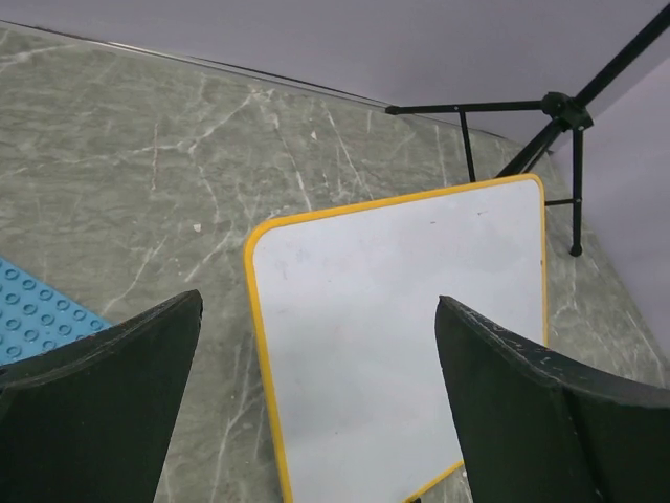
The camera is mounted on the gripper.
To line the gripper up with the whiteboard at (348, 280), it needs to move 1.6 cm to the right.
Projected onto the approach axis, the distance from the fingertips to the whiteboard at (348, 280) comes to 10.2 cm.
